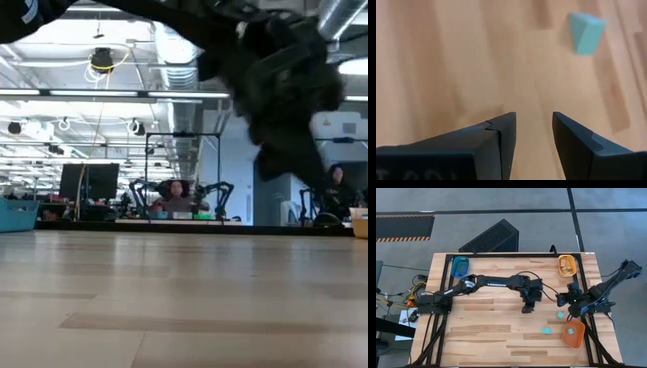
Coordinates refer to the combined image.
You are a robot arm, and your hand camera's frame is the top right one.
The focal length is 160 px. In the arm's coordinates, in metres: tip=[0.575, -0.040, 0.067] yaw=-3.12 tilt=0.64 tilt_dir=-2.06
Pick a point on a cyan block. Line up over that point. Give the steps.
Cyan block: pixel (586, 33)
Going straight down, the gripper lands at: (509, 121)
Error right in the picture ≈ 0.091 m
Error up in the picture ≈ 0.107 m
Picture right, in the arm's axes = (cos(yaw), sin(yaw)) = (cos(-3.12), sin(-3.12)) = (-1.000, -0.022)
Picture up, in the arm's axes = (-sin(yaw), cos(yaw)) = (0.022, -1.000)
Move = error right × picture right + error up × picture up = 0.091 × (-1.000, -0.022) + 0.107 × (0.022, -1.000) = (-0.089, -0.109) m
Target = tip + move = (0.575, -0.040) + (-0.089, -0.109) = (0.486, -0.149) m
Length of the move = √((-0.089)² + (-0.109)²) = 0.141 m
Already lined up (within 0.02 m)? 0.141 ≥ 0.02, so no
